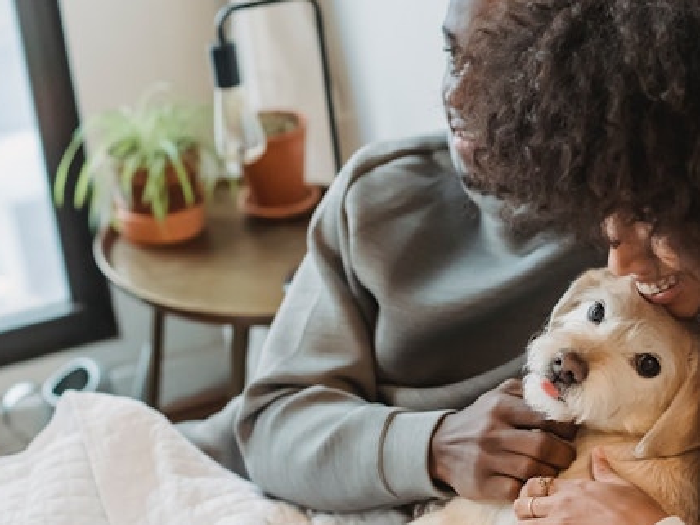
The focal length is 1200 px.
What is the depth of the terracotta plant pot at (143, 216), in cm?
219.7
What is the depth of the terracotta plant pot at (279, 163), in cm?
221.9
